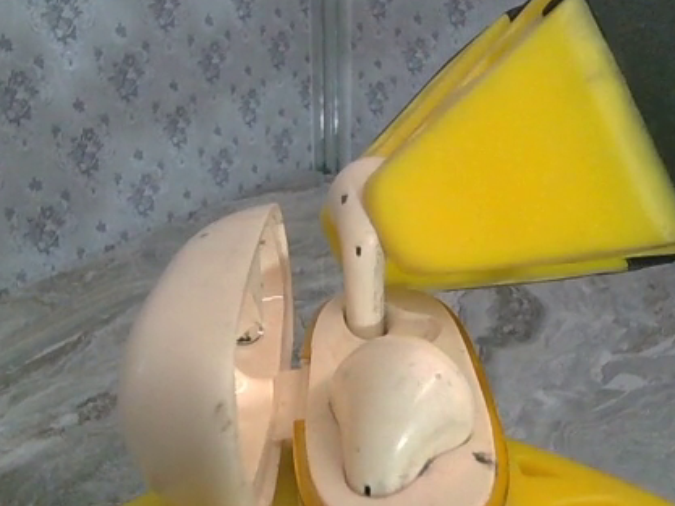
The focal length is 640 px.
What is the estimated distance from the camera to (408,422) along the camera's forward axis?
60mm

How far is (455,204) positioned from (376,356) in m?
0.028

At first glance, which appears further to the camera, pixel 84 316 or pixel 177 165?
pixel 177 165

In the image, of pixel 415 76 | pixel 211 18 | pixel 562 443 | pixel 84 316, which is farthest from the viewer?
pixel 415 76

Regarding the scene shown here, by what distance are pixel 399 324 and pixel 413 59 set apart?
79.2cm

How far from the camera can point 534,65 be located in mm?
78

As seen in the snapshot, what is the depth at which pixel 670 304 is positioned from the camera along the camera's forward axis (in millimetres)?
569

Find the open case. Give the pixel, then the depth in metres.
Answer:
(407, 505), 0.058 metres

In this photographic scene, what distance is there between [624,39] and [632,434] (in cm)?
41.0

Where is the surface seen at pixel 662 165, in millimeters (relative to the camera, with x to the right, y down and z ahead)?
(41, -11, 77)

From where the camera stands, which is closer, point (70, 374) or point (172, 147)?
point (70, 374)

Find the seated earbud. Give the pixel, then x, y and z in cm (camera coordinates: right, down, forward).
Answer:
(395, 424), at (0.6, 1.6, 6.0)

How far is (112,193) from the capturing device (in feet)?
2.267

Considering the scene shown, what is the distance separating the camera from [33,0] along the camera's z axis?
0.576 meters

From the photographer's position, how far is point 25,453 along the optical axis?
1.376 feet

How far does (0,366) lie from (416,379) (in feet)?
1.697

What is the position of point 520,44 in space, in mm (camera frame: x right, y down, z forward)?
(23, -27, 79)

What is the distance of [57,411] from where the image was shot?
1.494 ft

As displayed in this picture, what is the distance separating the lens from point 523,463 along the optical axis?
0.250 ft
